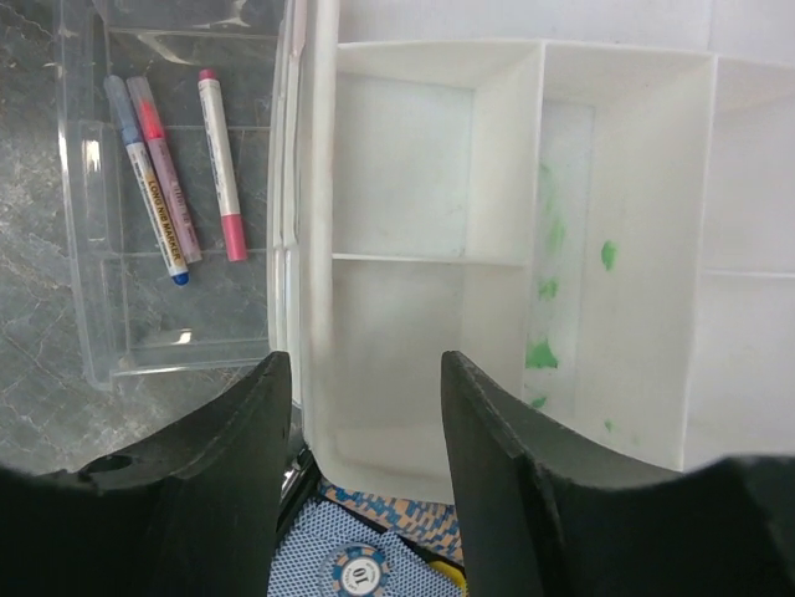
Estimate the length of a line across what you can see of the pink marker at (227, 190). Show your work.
True size: about 12.6 cm
Opposite edges: (206, 68), (239, 260)
Size in pixels = sqrt((239 - 206)^2 + (260 - 68)^2) = 195 px
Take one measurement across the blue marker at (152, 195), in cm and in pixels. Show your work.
True size: about 13.7 cm
Opposite edges: (111, 76), (183, 284)
Size in pixels = sqrt((183 - 111)^2 + (284 - 76)^2) = 220 px
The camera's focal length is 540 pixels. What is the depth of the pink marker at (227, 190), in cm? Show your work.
Depth = focal length * true size / size in pixels = 540 * 12.6 / 195 = 34.9 cm
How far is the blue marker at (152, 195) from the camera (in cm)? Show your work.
Depth = focal length * true size / size in pixels = 540 * 13.7 / 220 = 33.6 cm
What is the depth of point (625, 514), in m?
0.046
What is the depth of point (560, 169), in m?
0.202
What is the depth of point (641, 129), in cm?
18.3
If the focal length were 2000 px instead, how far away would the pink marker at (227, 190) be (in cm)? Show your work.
Depth = focal length * true size / size in pixels = 2000 * 12.6 / 195 = 129.2 cm
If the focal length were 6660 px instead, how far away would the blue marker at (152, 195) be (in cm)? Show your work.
Depth = focal length * true size / size in pixels = 6660 * 13.7 / 220 = 414.7 cm
